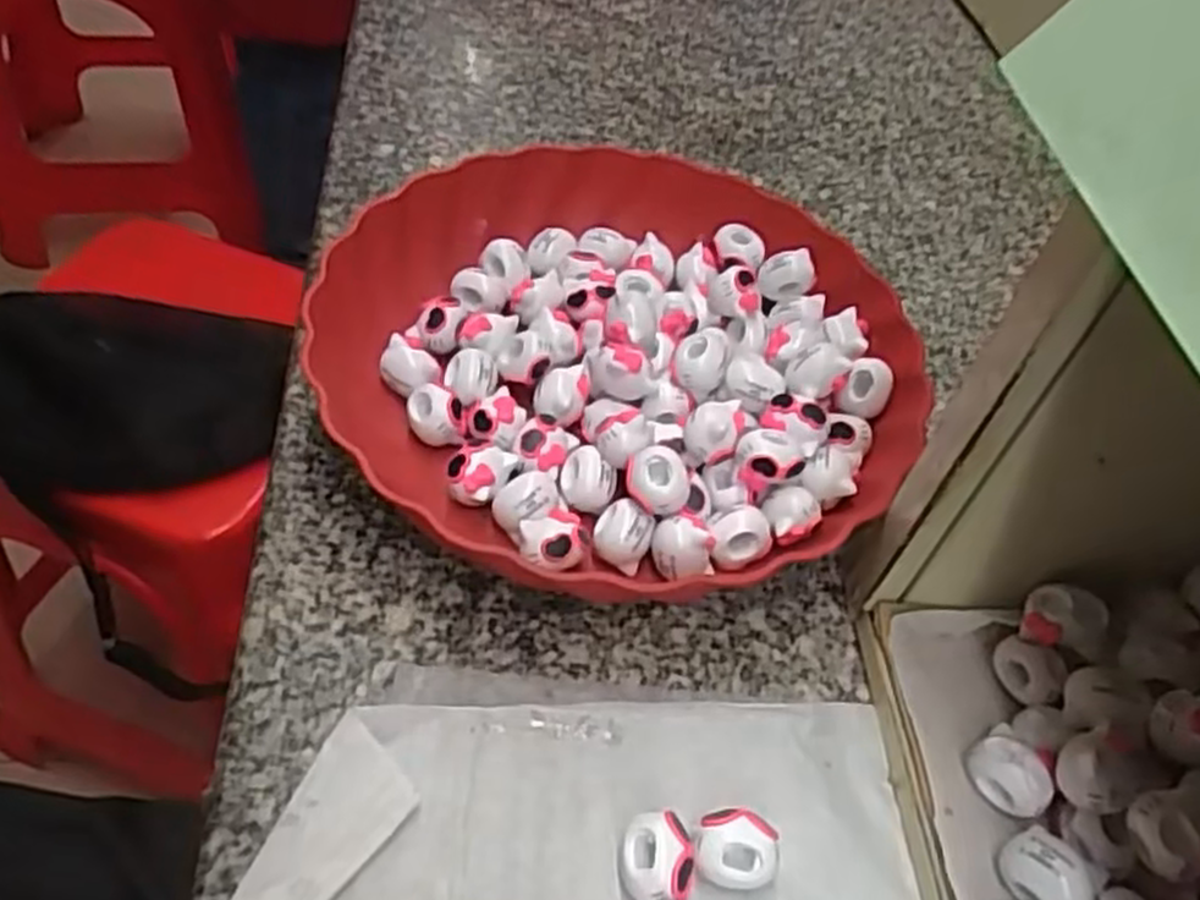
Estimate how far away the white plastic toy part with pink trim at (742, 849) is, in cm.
29.0
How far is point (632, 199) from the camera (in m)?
0.385
